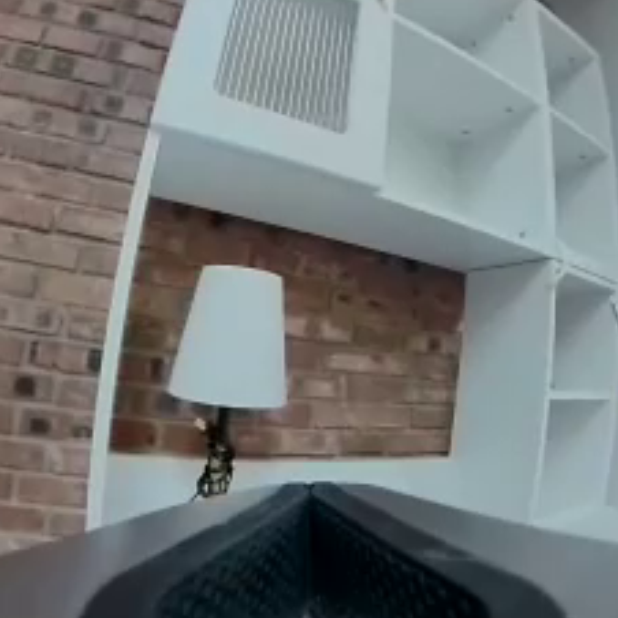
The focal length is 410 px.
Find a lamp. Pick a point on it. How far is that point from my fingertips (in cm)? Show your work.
Where the fingertips would meet: pixel (333, 476), depth ≈ 11.0 cm
Lamp: pixel (228, 367), depth ≈ 48.5 cm
Forward = object depth - fingertip depth = 48.5 - 11.0 = 37.5 cm
Right of the fingertips ≈ -10.0 cm
Down from the fingertips ≈ 4.4 cm
Straight-line distance = √(forward² + right² + down²) = √(37.5² + (-10.0)² + 4.4²) = 39.1 cm
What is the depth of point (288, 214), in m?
0.681
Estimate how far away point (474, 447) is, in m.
0.793
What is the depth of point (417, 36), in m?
0.621
